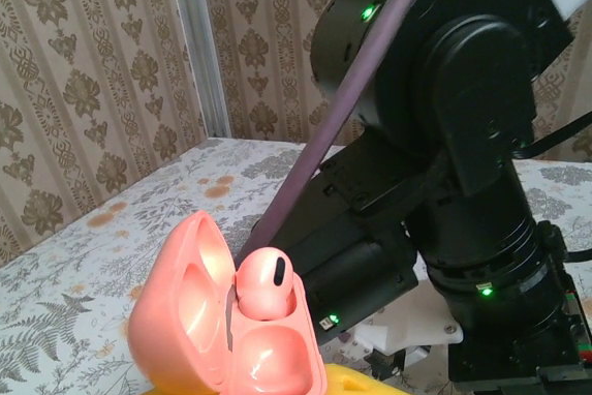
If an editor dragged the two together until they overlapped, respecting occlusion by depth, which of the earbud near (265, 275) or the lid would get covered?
The earbud

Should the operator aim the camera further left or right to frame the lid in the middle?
Left

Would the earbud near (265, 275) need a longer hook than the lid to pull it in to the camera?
Yes

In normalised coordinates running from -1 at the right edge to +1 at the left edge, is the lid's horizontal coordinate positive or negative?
Positive

